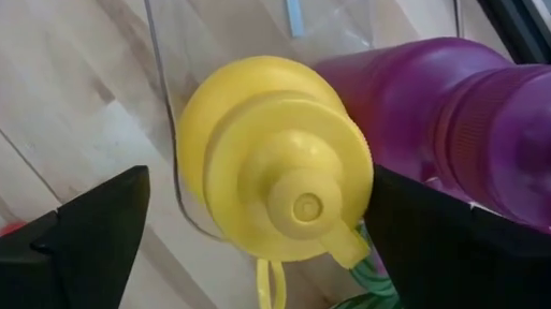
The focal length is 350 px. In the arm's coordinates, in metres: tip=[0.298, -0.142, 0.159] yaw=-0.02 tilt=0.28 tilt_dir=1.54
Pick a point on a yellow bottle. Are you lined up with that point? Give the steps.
Yellow bottle: pixel (276, 172)
Spot straight below the gripper: (260, 186)
Gap right in the picture ≈ 0.001 m
Gap up in the picture ≈ 0.010 m
Picture right, in the arm's axes = (cos(yaw), sin(yaw)) = (cos(-0.02), sin(-0.02)) = (1.000, -0.020)
Picture up, in the arm's axes = (-sin(yaw), cos(yaw)) = (0.020, 1.000)
Move = gap right × picture right + gap up × picture up = 0.001 × (1.000, -0.020) + 0.010 × (0.020, 1.000) = (0.001, 0.010) m
Target = tip + move = (0.298, -0.142) + (0.001, 0.010) = (0.299, -0.132) m
Distance to move = √(0.001² + 0.010²) = 0.010 m
Lined up (within 0.02 m)? 0.010 < 0.02, so yes
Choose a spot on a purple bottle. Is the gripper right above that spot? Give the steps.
Purple bottle: pixel (488, 127)
Spot straight below the gripper: (260, 186)
Gap right in the picture ≈ 0.067 m
Gap up in the picture ≈ 0.019 m
Picture right, in the arm's axes = (cos(yaw), sin(yaw)) = (cos(-0.02), sin(-0.02)) = (1.000, -0.020)
Picture up, in the arm's axes = (-sin(yaw), cos(yaw)) = (0.020, 1.000)
Move = gap right × picture right + gap up × picture up = 0.067 × (1.000, -0.020) + 0.019 × (0.020, 1.000) = (0.067, 0.018) m
Target = tip + move = (0.298, -0.142) + (0.067, 0.018) = (0.365, -0.124) m
Distance to move = √(0.067² + 0.018²) = 0.069 m
Lined up (within 0.02 m)? 0.069 ≥ 0.02, so no
